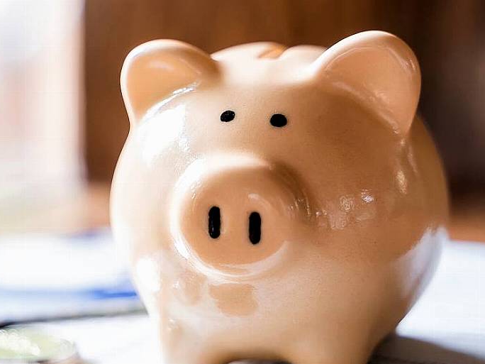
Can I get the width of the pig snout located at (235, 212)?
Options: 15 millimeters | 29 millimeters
29 millimeters
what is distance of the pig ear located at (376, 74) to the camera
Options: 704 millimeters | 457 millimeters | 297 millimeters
297 millimeters
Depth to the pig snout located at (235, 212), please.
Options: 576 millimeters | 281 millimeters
281 millimeters
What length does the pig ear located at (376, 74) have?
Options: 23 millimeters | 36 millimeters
23 millimeters
